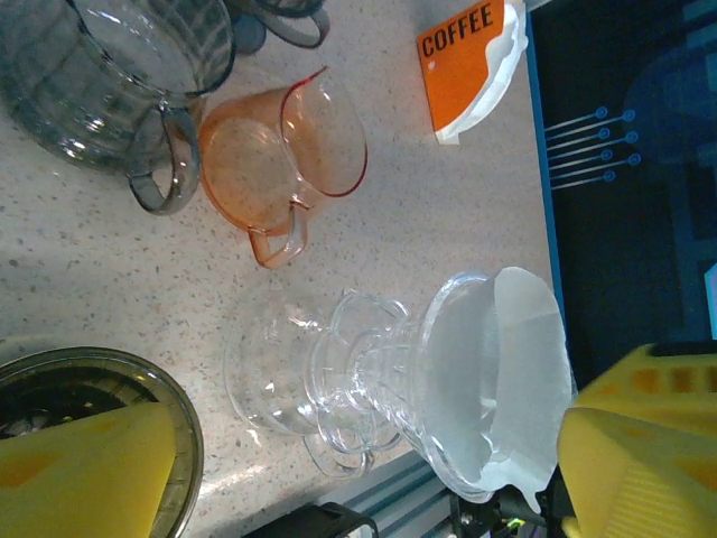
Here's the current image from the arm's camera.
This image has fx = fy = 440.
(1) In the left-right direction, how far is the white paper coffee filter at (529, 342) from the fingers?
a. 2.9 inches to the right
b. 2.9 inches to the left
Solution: a
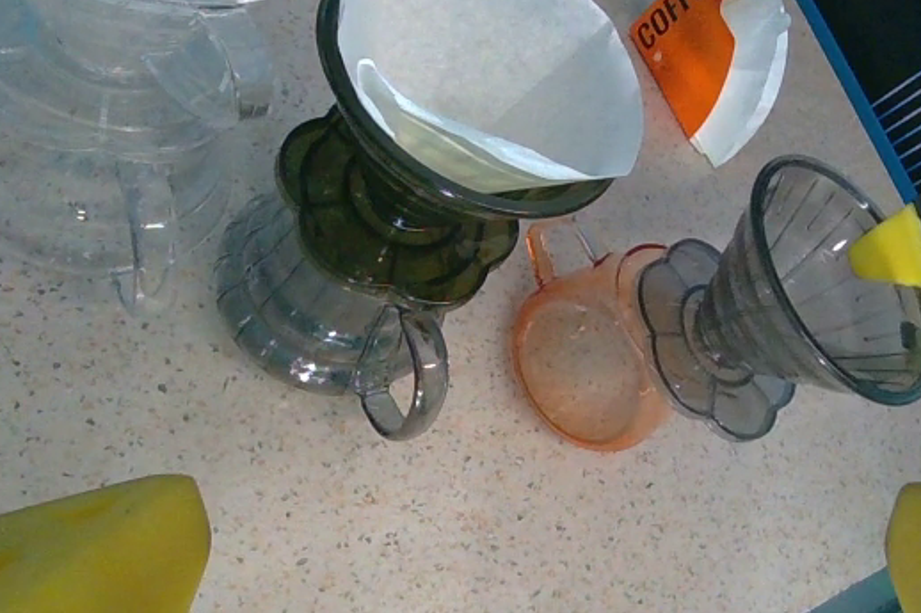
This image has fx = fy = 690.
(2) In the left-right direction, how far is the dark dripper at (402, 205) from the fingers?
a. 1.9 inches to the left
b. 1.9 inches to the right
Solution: a
